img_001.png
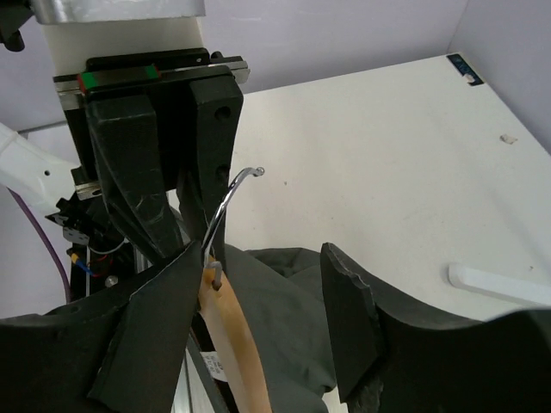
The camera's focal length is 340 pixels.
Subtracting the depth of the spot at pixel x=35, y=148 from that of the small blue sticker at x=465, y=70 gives three hundred fifty millimetres.
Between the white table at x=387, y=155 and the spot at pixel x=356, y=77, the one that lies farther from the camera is the spot at pixel x=356, y=77.
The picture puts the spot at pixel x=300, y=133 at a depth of six hundred sixty-seven millimetres.
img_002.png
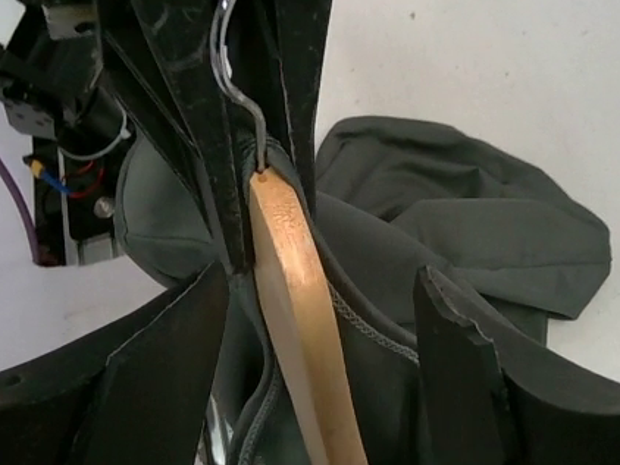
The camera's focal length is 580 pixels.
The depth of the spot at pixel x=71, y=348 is ninety-four millimetres.
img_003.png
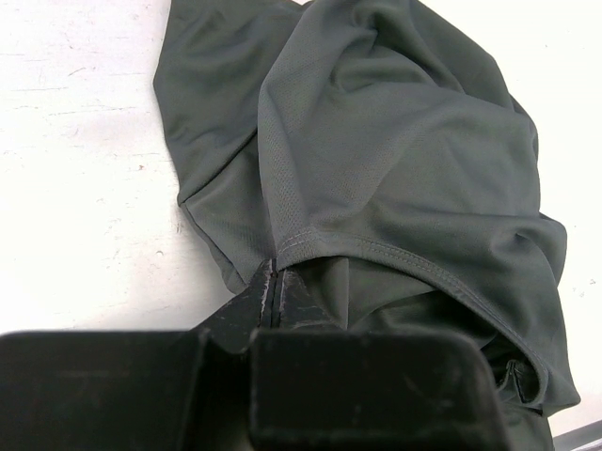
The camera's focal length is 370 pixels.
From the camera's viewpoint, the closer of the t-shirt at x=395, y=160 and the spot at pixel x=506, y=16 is the t-shirt at x=395, y=160.
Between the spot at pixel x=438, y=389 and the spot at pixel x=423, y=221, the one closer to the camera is the spot at pixel x=438, y=389.
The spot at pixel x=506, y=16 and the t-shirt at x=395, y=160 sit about two hundred fourteen millimetres from each other.
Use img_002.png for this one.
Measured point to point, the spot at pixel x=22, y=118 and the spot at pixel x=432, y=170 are three hundred eleven millimetres apart.
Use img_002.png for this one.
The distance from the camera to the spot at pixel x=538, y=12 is five hundred one millimetres.
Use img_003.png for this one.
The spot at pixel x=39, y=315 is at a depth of two hundred ten millimetres.
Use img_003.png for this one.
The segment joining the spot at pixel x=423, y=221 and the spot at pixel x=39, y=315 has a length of two hundred twenty-six millimetres.
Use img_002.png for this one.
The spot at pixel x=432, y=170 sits four hundred fifty millimetres from the camera.
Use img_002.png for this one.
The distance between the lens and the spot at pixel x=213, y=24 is one hundred thirty-eight millimetres.
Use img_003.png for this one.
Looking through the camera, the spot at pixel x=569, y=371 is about two hundred twenty-one millimetres away.
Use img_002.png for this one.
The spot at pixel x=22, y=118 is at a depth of four hundred thirty millimetres.
